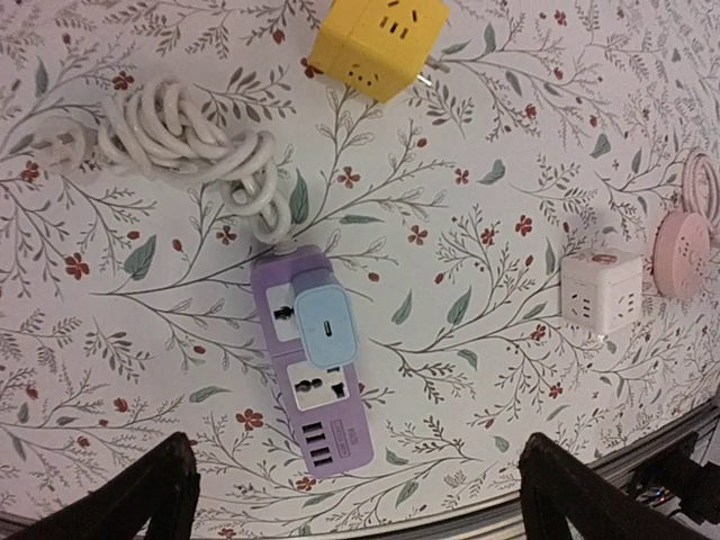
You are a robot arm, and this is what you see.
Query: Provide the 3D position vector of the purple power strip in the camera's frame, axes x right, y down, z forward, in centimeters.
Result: (-1.9, 9.5, 23.6)
